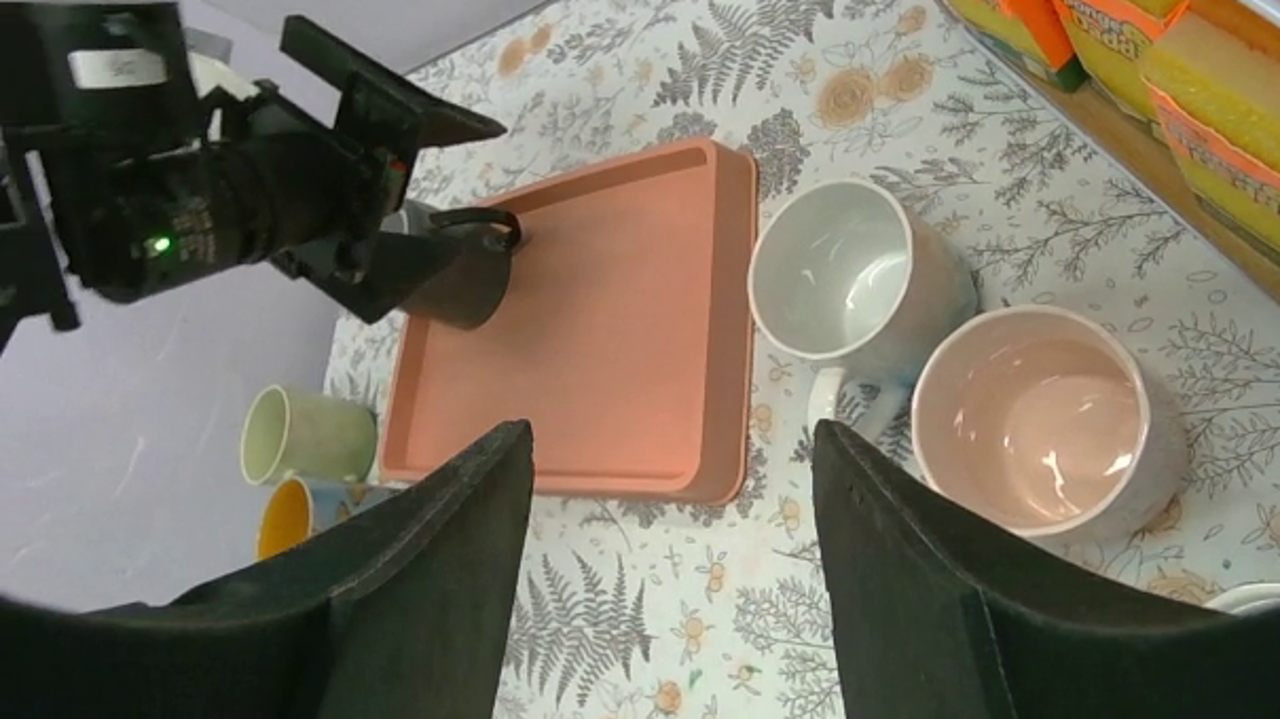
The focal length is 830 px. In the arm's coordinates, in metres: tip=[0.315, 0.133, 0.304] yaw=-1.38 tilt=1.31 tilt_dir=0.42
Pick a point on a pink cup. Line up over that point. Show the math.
Pink cup: pixel (1046, 430)
Spot straight below the gripper: (1112, 556)
Error right in the picture ≈ -0.018 m
Error up in the picture ≈ 0.058 m
Picture right, in the arm's axes = (cos(yaw), sin(yaw)) = (cos(-1.38), sin(-1.38)) = (0.190, -0.982)
Picture up, in the arm's axes = (-sin(yaw), cos(yaw)) = (0.982, 0.190)
Move = error right × picture right + error up × picture up = -0.018 × (0.190, -0.982) + 0.058 × (0.982, 0.190) = (0.054, 0.029) m
Goal = tip + move = (0.315, 0.133) + (0.054, 0.029) = (0.369, 0.162) m
Distance to move = √(0.054² + 0.029²) = 0.061 m
Lined up already (within 0.02 m)? 0.061 ≥ 0.02, so no
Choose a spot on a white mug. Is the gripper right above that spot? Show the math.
White mug: pixel (857, 286)
Spot straight below the gripper: (1112, 556)
Error right in the picture ≈ -0.104 m
Error up in the picture ≈ 0.151 m
Picture right, in the arm's axes = (cos(yaw), sin(yaw)) = (cos(-1.38), sin(-1.38)) = (0.190, -0.982)
Picture up, in the arm's axes = (-sin(yaw), cos(yaw)) = (0.982, 0.190)
Move = error right × picture right + error up × picture up = -0.104 × (0.190, -0.982) + 0.151 × (0.982, 0.190) = (0.129, 0.131) m
Goal = tip + move = (0.315, 0.133) + (0.129, 0.131) = (0.444, 0.264) m
Distance to move = √(0.129² + 0.131²) = 0.184 m
Lined up (within 0.02 m)? 0.184 ≥ 0.02, so no
